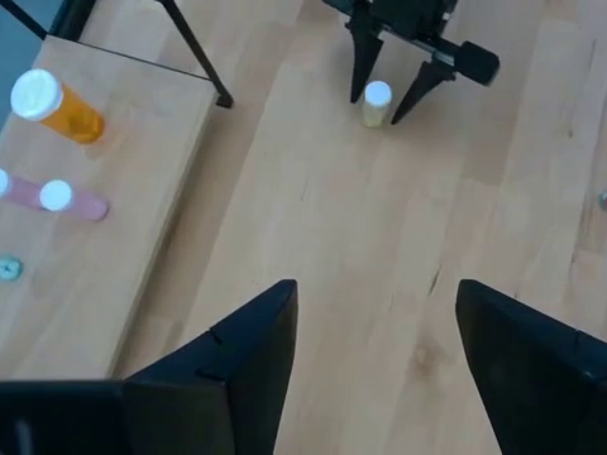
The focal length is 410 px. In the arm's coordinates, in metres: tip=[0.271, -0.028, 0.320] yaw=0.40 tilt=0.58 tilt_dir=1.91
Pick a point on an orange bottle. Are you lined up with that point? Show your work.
Orange bottle: pixel (47, 103)
Spot straight below the gripper: (337, 319)
Error right in the image ≈ -0.252 m
Error up in the image ≈ 0.180 m
Image right, in the arm's axes = (cos(yaw), sin(yaw)) = (cos(0.40), sin(0.40)) = (0.921, 0.389)
Image up, in the arm's axes = (-sin(yaw), cos(yaw)) = (-0.389, 0.921)
Move = error right · image right + error up · image up = -0.252 · (0.921, 0.389) + 0.180 · (-0.389, 0.921) = (-0.302, 0.068) m
New position = tip + move = (0.271, -0.028) + (-0.302, 0.068) = (-0.031, 0.040) m
Distance to move = √((-0.302)² + 0.068²) = 0.310 m
Lined up (within 0.02 m)? 0.310 ≥ 0.02, so no
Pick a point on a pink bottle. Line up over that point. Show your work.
Pink bottle: pixel (61, 200)
Spot straight below the gripper: (337, 319)
Error right in the image ≈ -0.238 m
Error up in the image ≈ 0.099 m
Image right, in the arm's axes = (cos(yaw), sin(yaw)) = (cos(0.40), sin(0.40)) = (0.921, 0.389)
Image up, in the arm's axes = (-sin(yaw), cos(yaw)) = (-0.389, 0.921)
Move = error right · image right + error up · image up = -0.238 · (0.921, 0.389) + 0.099 · (-0.389, 0.921) = (-0.258, -0.001) m
New position = tip + move = (0.271, -0.028) + (-0.258, -0.001) = (0.013, -0.029) m
Distance to move = √((-0.258)² + (-0.001)²) = 0.258 m
Lined up already (within 0.02 m)? 0.258 ≥ 0.02, so no
